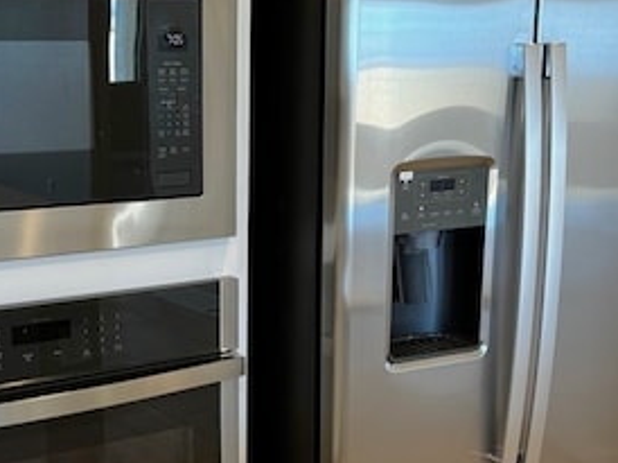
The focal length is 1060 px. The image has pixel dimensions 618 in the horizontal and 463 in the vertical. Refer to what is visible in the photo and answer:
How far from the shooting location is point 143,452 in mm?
1808

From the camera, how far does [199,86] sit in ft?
5.78

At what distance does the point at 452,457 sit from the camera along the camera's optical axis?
78.6 inches

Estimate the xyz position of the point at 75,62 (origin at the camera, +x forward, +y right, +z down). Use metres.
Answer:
(1.62, -0.36, -0.26)

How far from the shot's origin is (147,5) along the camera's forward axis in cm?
168

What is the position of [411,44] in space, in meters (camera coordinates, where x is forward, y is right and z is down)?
(1.80, 0.17, -0.31)

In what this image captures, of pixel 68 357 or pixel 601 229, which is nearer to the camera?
pixel 68 357

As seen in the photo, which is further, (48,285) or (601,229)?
(601,229)

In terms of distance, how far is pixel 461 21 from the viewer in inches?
72.5

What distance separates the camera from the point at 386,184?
1826mm

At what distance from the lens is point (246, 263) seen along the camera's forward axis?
191cm

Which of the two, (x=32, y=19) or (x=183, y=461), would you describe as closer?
(x=32, y=19)

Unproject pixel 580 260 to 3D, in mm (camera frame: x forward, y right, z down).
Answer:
(2079, 520, 59)

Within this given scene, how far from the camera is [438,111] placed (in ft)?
6.07

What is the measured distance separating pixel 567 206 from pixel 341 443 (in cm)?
62

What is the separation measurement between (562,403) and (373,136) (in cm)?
72

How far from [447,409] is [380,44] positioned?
681 mm

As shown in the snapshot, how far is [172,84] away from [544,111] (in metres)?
0.66

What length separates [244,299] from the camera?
1.89m

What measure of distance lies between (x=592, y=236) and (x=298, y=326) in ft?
1.98

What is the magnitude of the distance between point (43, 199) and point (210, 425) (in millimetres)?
528
